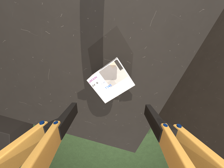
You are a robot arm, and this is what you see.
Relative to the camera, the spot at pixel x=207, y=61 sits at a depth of 53.6cm.
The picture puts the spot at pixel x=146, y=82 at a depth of 34.5cm.
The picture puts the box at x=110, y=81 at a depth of 27.0cm.
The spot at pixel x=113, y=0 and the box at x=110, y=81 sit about 23.5cm from each other.
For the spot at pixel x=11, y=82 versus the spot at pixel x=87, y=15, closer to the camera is the spot at pixel x=87, y=15.
